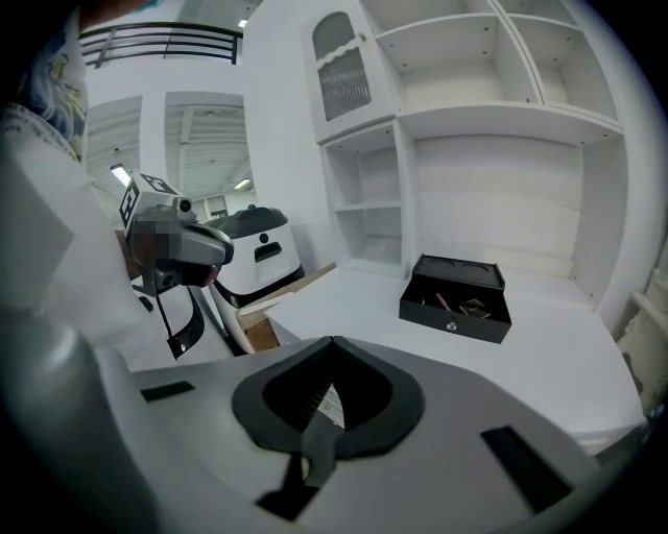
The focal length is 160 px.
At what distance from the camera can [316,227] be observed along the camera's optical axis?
99.6 centimetres

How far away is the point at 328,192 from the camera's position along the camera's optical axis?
57.5cm

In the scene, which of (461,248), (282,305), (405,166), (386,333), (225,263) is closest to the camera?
(225,263)

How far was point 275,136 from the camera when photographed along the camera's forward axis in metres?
0.934

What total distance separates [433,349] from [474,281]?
216mm

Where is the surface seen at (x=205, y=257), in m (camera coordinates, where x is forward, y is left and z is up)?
(0.143, 0.140, 0.006)

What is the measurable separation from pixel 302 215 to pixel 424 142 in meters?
0.817

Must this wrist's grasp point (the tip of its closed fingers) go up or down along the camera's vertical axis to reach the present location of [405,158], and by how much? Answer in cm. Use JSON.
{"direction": "up", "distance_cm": 35.9}

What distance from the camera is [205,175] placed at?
2933 millimetres

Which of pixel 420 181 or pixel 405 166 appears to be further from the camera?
pixel 420 181

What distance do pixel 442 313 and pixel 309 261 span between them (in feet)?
3.221

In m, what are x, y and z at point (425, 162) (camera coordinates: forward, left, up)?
(0.508, -0.356, 0.395)

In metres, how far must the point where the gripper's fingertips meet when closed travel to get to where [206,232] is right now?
0.204

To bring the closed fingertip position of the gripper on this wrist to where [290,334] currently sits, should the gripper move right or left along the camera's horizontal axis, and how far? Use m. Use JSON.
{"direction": "left", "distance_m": 0.102}

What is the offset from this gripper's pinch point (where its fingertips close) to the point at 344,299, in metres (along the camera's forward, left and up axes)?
(0.356, -0.038, -0.058)

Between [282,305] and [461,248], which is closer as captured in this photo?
[282,305]

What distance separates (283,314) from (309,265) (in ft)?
2.506

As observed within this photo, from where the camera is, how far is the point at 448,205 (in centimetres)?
51.9

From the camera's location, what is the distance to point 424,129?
0.387 metres

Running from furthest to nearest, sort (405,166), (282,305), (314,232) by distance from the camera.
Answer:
1. (314,232)
2. (282,305)
3. (405,166)

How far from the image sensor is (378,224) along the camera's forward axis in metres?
0.739

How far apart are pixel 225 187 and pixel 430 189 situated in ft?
16.890

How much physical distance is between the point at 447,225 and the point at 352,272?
0.432m

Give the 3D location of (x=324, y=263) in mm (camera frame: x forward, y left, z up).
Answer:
(1068, 70, -3)

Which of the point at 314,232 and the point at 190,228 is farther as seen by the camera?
the point at 314,232

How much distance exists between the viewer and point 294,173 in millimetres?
949

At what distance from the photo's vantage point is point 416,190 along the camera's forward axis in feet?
1.707
